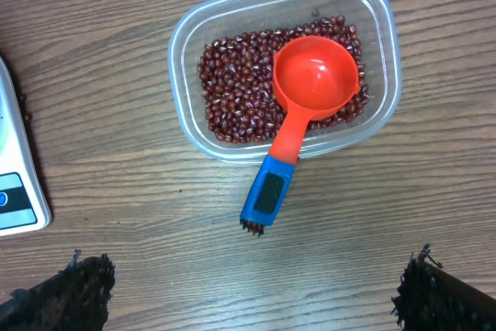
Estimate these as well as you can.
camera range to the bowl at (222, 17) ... 217 millimeters
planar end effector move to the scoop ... right 43 millimeters, up 40 millimeters
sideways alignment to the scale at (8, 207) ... left 257 millimeters
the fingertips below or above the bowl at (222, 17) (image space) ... below
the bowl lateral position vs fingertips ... left 29 millimeters
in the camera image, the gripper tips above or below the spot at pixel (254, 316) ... above
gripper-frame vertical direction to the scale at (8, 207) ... down
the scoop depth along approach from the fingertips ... 180 millimeters
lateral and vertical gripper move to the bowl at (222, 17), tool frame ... left 29 millimeters, up 78 millimeters
